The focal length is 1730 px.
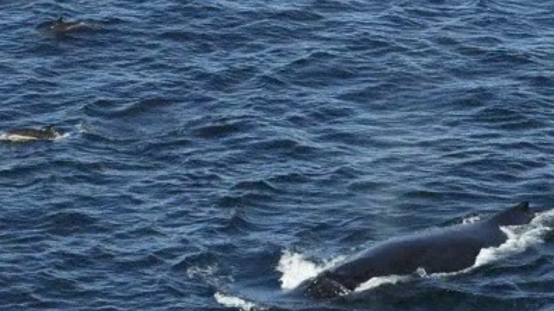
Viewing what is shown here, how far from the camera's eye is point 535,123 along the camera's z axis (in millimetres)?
68460

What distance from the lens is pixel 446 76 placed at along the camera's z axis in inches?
2877

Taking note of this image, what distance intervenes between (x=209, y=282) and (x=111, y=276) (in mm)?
3318

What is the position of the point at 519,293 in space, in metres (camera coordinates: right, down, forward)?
(7.66, 4.36, 54.46)

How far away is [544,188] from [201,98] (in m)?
15.8

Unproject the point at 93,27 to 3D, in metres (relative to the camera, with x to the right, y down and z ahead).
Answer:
(-8.26, -5.77, 78.31)

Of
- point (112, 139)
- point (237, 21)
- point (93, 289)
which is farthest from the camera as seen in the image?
point (237, 21)

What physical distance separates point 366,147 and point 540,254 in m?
11.3

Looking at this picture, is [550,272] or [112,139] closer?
[550,272]

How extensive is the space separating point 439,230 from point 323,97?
15.2 metres

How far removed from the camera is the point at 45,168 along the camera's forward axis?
2545 inches

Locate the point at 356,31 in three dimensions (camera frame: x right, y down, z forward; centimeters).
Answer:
(360, -559, 7804)

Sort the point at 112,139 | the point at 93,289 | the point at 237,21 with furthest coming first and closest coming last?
the point at 237,21, the point at 112,139, the point at 93,289

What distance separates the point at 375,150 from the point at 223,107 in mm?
7416

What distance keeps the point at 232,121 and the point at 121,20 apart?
42.5 feet

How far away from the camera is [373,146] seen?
66438mm

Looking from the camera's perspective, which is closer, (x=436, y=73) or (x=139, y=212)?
(x=139, y=212)

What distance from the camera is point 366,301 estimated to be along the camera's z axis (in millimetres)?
53842

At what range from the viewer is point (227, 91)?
2830 inches

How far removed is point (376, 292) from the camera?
178 feet

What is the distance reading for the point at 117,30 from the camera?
78401 mm

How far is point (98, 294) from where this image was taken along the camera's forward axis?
55.2 m

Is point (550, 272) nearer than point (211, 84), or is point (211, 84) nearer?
point (550, 272)
